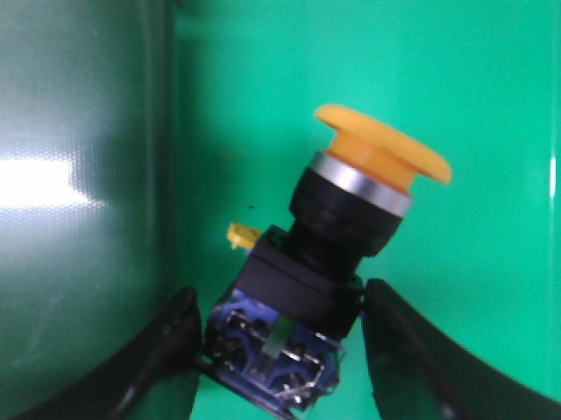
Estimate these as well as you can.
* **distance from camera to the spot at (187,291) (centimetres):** 11.0
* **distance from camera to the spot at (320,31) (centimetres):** 19.0
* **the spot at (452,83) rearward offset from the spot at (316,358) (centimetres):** 9.3
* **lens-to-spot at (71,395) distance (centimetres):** 6.9
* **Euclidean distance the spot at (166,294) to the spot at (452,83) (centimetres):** 15.5
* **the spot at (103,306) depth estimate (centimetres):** 12.5
